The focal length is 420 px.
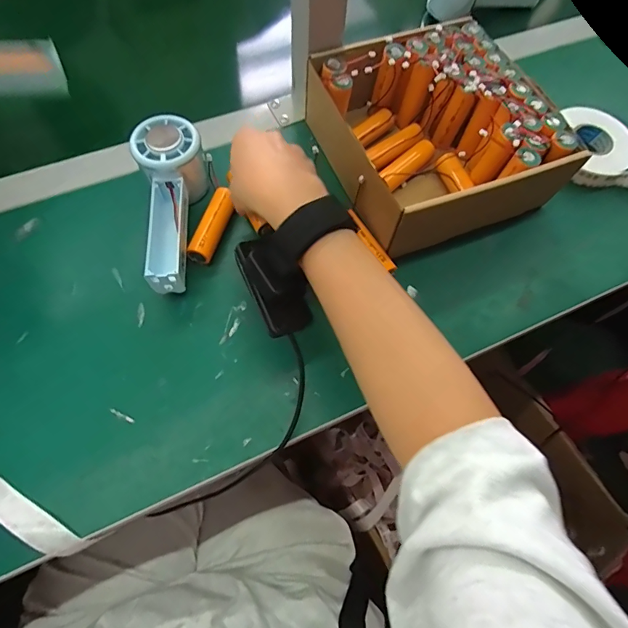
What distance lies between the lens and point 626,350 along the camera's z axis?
2.177 feet

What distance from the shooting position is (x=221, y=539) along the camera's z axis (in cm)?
45.2

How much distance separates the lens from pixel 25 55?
14.56 inches

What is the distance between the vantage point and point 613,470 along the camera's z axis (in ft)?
3.384

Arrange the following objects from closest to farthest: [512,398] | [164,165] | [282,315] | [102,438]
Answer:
1. [282,315]
2. [102,438]
3. [164,165]
4. [512,398]

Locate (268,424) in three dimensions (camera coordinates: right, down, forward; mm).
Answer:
(-35, 85, 321)

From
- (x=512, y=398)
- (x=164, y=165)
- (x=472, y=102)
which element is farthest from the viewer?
(x=512, y=398)

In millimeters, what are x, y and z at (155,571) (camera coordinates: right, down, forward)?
(-156, 252, 413)

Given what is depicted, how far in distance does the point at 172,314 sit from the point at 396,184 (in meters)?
0.244

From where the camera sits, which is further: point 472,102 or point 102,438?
point 472,102

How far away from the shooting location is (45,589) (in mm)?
428

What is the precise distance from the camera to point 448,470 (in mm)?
205

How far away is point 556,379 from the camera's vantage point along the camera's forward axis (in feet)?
2.506

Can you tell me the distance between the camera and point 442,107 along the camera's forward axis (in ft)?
1.344

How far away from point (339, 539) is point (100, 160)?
1.606ft

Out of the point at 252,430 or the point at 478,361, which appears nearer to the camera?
the point at 252,430

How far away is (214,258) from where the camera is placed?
38.0 centimetres

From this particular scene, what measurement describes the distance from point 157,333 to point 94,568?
0.249 meters

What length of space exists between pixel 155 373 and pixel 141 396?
2.0 centimetres

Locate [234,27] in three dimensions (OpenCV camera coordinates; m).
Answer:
(-0.145, -0.518, 0.755)

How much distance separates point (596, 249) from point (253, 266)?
0.339 meters

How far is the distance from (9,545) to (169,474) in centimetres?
10.7

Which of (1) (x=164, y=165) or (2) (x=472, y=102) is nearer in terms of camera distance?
(1) (x=164, y=165)
